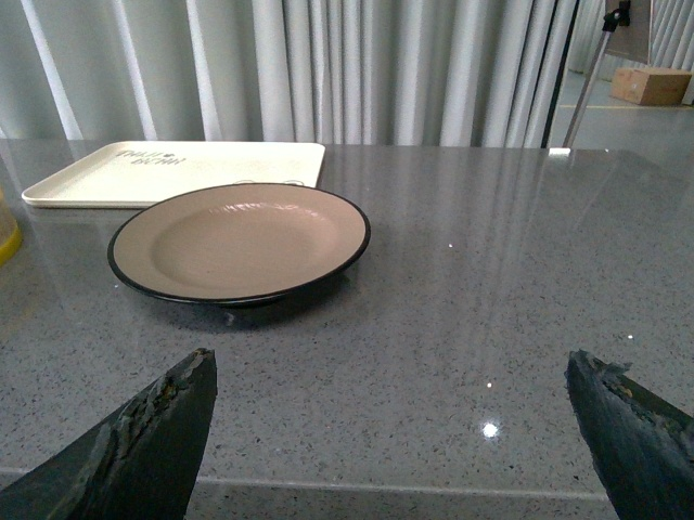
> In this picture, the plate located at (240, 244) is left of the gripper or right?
Left
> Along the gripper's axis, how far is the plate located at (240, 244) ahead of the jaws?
About 0.296 m
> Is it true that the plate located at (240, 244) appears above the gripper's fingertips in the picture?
Yes
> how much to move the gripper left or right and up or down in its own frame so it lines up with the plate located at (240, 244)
0.112 m left, 0.122 m down
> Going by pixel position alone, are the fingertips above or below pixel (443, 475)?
Above
